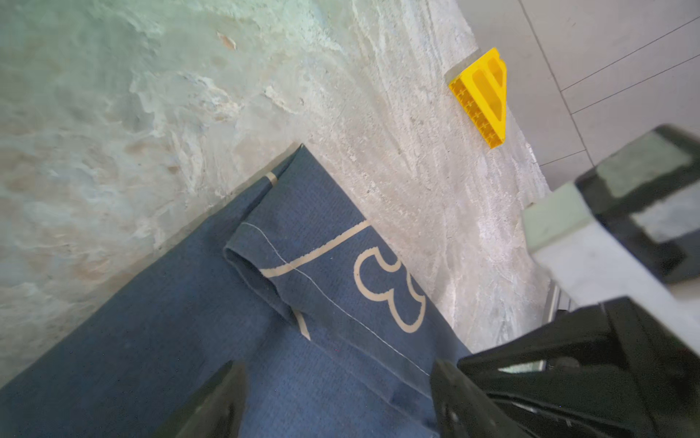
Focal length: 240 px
Measure the straight-line distance from the point at column 252, row 260 to the point at column 473, row 47. (Unit: cm) No need to be exact.
Straight line: 37 cm.
Along the viewing direction, how far away is the point at column 140, row 420? (Unit: cm) No need to be exact.
Close to 10 cm.
Let me know whether the point at column 631, row 69 is farther from the camera than 20 cm.
Yes
Determine the distance from the point at column 485, row 379 to the point at column 500, row 319. (Unit: cm) No need to be exact.
Somewhere around 13 cm.
Give the depth of the point at column 500, row 319 relative to the camera. (Unit: cm) No need to be exact.
About 26 cm from the camera.
What's the distance to the point at column 473, row 47 from the camera position? (Unit: cm) No need to be exact.
The point at column 473, row 47 sits about 32 cm away.
